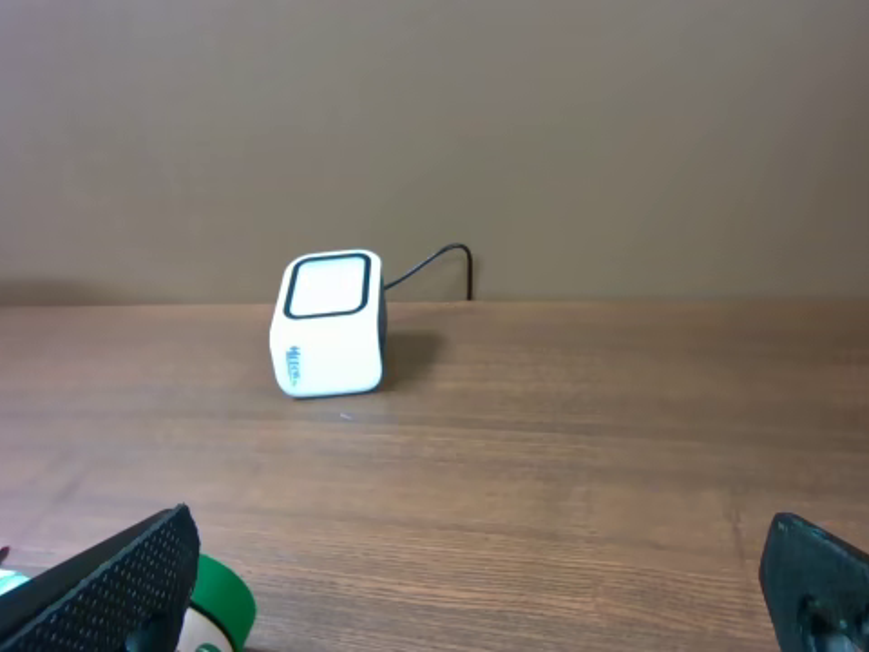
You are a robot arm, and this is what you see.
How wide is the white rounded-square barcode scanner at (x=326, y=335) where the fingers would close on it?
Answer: 9.3 centimetres.
